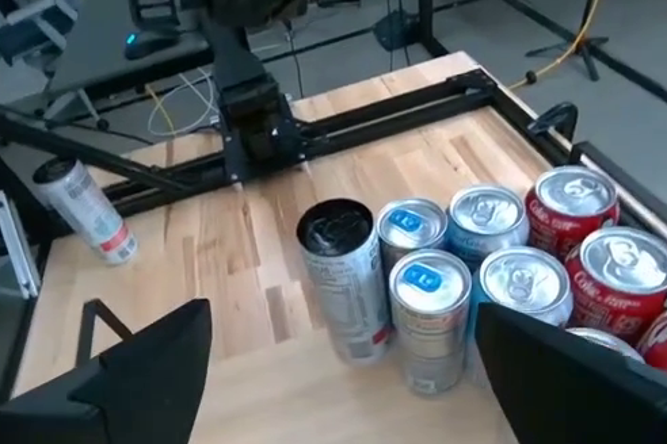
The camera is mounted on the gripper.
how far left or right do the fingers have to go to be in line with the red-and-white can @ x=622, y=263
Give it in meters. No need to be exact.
right by 0.19 m

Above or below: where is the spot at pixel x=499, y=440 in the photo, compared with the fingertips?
below

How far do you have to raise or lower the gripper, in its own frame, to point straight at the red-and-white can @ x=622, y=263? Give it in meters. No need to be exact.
down by 0.06 m

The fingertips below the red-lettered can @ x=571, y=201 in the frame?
yes

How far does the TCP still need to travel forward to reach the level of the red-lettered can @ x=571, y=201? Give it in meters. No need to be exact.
0.22 m

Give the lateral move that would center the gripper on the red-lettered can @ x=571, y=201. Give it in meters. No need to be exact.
right by 0.18 m

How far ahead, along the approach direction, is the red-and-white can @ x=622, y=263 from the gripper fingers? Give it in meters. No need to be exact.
0.16 m

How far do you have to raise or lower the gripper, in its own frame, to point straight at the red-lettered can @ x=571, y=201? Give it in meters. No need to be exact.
down by 0.03 m

